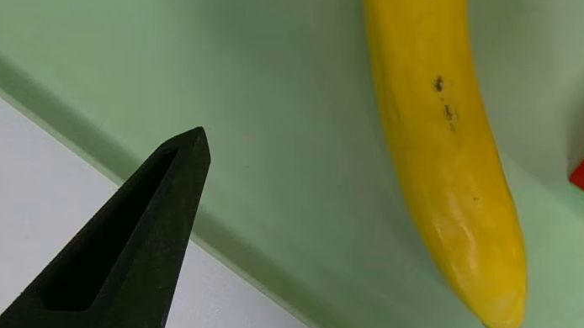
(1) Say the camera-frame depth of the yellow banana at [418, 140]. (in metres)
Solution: 0.169 meters
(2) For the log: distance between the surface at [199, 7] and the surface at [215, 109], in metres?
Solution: 0.037 meters
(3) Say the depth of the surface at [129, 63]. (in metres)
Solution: 0.211 meters
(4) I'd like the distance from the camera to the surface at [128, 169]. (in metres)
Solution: 0.217 meters
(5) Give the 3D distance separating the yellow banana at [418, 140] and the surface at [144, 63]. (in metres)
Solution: 0.106 meters
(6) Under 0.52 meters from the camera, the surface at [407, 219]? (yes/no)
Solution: Yes
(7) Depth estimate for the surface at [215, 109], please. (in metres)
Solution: 0.210 meters
